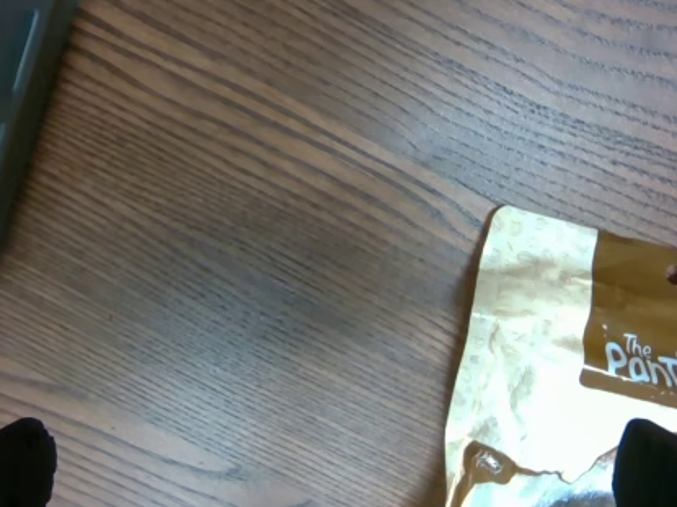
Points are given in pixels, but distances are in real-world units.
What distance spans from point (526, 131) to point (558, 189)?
0.027 m

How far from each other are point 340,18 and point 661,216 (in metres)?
0.150

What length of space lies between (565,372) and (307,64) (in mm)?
154

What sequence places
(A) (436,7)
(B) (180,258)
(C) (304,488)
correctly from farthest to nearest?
(C) (304,488) > (B) (180,258) > (A) (436,7)

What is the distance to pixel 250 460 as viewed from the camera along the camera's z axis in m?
0.249

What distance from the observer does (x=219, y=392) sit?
0.791ft

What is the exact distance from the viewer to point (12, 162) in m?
0.191

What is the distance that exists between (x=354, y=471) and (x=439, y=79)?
0.179m

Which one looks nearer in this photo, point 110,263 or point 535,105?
point 535,105

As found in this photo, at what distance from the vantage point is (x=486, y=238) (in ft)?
0.711

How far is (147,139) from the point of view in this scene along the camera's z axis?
21.4 cm

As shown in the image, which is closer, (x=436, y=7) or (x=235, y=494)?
(x=436, y=7)

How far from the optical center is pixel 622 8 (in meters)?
0.197

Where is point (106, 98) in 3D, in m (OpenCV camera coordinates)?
(-0.093, -0.062, 0.210)

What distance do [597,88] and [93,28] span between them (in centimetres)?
19.6

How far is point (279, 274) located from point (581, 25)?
0.151 meters

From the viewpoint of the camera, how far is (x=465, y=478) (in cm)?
23.1

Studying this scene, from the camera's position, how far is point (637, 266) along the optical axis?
0.215 metres

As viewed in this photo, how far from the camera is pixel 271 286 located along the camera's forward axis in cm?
22.8

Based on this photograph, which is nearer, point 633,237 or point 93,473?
point 633,237

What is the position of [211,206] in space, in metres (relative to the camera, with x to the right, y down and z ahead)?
(-0.053, -0.020, 0.220)

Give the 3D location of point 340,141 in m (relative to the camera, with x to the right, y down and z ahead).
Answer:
(0.000, -0.045, 0.212)

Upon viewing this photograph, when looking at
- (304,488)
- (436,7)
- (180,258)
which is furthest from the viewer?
(304,488)
